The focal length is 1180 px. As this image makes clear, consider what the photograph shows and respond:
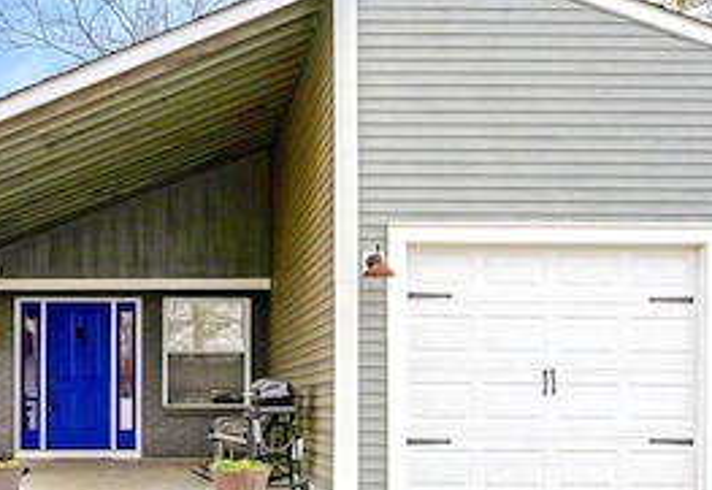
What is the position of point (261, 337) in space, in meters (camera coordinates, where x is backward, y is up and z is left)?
(-14.05, -1.10, 1.13)

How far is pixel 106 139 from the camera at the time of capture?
34.0 feet

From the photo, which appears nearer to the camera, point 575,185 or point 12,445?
point 575,185

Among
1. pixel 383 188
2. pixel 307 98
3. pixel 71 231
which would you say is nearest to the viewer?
pixel 383 188

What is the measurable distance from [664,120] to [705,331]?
5.34 ft

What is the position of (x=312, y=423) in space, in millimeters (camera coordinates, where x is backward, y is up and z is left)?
(-9930, -1506, 363)

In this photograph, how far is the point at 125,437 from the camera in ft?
46.3

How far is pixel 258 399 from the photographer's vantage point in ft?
34.6

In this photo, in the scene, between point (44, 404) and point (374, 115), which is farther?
point (44, 404)

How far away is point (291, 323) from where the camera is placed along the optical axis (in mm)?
11816

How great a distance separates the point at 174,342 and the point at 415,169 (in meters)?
6.21

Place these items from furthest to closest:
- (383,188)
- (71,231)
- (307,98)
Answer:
(71,231), (307,98), (383,188)

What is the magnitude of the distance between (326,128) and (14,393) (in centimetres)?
670

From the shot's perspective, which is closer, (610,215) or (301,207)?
(610,215)

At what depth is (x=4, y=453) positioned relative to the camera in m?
14.1

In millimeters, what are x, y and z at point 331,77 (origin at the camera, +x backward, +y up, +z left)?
(-8968, 1281, 184)

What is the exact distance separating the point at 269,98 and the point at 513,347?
4028 mm

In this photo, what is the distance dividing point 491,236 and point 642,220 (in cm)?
116

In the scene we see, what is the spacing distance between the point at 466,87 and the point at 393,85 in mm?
556

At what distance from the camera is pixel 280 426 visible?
10.9 m

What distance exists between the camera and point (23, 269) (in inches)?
549

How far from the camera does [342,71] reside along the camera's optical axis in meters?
8.76

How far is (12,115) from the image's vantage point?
337 inches
